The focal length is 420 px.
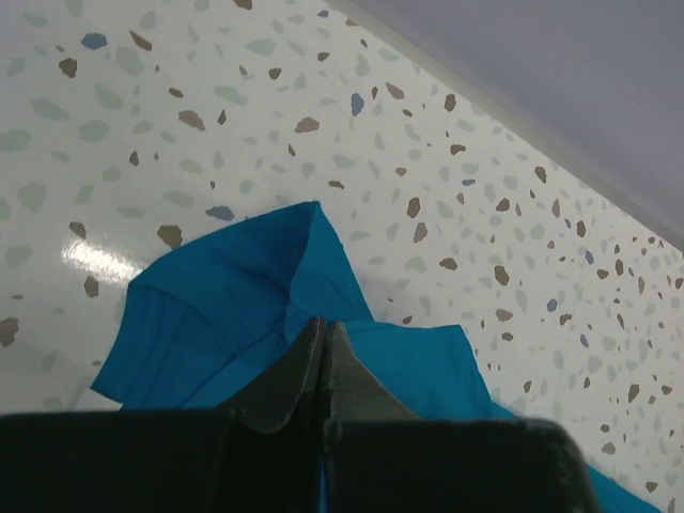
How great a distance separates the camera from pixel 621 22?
31.5 centimetres

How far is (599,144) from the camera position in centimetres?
44.3

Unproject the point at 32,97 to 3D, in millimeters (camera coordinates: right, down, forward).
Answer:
(-205, -105, 268)

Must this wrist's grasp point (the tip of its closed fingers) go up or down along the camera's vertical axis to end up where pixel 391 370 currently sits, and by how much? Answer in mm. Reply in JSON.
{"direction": "down", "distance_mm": 63}

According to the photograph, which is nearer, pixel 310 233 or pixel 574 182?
pixel 310 233

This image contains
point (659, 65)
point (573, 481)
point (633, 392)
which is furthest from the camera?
point (633, 392)

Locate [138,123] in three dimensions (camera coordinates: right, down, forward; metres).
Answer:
(-0.148, -0.096, 0.291)

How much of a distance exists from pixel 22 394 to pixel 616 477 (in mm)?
525

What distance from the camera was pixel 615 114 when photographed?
0.397m

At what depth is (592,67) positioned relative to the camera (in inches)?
14.12

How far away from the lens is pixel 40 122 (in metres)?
0.267

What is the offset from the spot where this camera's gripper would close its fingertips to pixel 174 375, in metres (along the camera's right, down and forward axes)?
(-0.107, 0.052, 0.127)

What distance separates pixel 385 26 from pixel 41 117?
293 millimetres

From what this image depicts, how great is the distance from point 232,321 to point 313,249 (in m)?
0.079

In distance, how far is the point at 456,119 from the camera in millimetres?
406

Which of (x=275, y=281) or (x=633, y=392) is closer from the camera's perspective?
(x=275, y=281)

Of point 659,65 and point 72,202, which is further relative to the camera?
point 659,65

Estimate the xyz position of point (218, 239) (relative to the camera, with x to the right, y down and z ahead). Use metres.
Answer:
(-0.094, -0.014, 0.299)

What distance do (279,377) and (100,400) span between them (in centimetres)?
22.7

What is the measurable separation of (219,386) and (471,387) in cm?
21.3

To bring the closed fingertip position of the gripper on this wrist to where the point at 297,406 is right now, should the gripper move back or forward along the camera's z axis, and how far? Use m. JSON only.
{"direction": "back", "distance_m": 0.072}

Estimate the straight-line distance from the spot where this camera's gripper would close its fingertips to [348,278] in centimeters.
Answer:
18.1

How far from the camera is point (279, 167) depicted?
32.7cm

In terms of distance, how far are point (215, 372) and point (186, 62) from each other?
0.229 meters

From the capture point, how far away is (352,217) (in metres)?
0.347

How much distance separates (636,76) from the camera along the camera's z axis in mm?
351

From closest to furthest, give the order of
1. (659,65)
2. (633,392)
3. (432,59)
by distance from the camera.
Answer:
(659,65) < (432,59) < (633,392)
